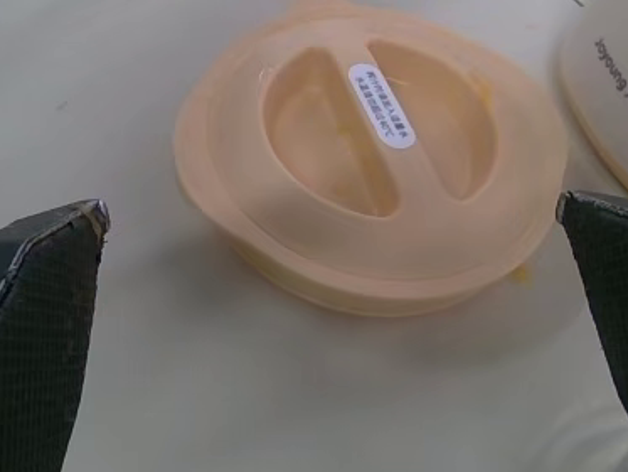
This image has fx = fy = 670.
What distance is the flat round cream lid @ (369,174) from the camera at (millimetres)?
226 millimetres
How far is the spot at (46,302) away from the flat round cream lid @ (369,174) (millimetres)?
161 millimetres
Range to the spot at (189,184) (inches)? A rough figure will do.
8 inches
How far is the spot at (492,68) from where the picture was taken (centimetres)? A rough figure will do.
26 centimetres
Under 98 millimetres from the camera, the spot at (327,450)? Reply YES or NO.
NO
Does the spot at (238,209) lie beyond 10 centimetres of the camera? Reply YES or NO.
YES
